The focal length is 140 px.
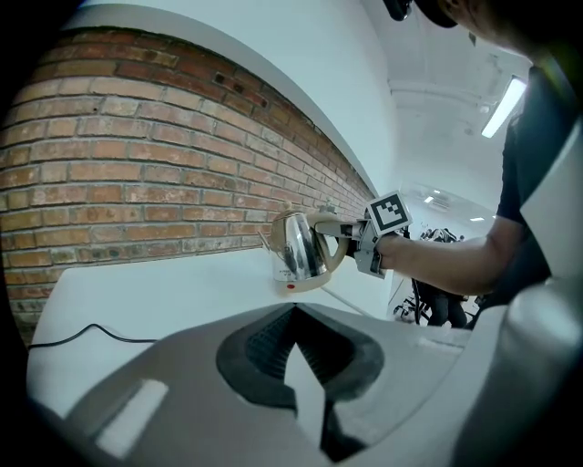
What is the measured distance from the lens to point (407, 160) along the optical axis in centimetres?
245.6

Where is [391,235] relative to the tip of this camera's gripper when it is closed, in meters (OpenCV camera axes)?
(0.175, -0.047, 0.123)

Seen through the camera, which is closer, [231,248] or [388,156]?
[231,248]

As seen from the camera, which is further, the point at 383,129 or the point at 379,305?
the point at 383,129

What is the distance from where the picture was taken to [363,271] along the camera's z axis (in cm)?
26.5

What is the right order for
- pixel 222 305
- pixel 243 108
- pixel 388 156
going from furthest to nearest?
pixel 388 156, pixel 243 108, pixel 222 305

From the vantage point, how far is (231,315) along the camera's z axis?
0.926 feet

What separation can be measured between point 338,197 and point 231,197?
958mm

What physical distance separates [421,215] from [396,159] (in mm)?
3832

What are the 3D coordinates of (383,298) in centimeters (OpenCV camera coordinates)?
(36.3, 27.2, 47.7)

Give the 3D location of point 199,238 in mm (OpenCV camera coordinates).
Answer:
(-356, 22, 448)

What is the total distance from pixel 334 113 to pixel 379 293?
0.881 meters

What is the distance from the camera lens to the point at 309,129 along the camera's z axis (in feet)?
2.147

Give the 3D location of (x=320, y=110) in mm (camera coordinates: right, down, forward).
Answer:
(109, -540, 487)

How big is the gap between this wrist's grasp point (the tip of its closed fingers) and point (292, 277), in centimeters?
22.4

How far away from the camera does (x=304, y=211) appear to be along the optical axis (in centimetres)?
87.6

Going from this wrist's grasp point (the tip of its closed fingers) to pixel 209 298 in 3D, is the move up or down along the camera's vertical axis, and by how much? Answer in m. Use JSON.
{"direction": "down", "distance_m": 0.118}

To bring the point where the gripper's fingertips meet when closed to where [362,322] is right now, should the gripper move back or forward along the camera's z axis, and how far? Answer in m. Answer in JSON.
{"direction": "back", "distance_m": 0.041}

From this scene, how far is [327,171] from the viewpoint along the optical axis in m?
0.922

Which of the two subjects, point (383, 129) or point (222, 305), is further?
point (383, 129)

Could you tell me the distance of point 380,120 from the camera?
1095mm

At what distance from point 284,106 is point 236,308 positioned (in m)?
0.797

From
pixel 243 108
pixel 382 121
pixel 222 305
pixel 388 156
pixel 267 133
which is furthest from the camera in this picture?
pixel 388 156

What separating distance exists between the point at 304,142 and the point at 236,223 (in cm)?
55.2

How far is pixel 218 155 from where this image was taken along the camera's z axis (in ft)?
1.320

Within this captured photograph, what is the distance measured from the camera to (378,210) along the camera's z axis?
0.224 metres

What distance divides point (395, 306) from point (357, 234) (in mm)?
2286
